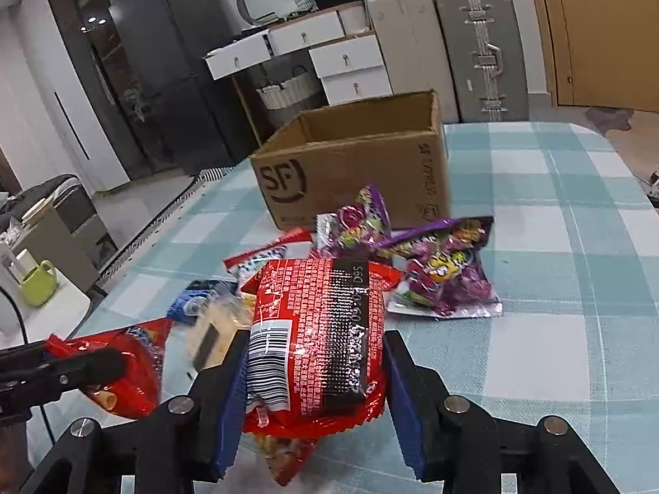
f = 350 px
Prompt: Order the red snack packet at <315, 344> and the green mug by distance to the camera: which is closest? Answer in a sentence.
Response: Between the green mug and the red snack packet at <315, 344>, the nearer to the camera turns out to be the red snack packet.

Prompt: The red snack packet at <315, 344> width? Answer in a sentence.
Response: The true width of the red snack packet at <315, 344> is 0.043 meters.

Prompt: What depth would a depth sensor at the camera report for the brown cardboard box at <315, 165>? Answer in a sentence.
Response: In this image, the depth of the brown cardboard box at <315, 165> is roughly 0.391 meters.

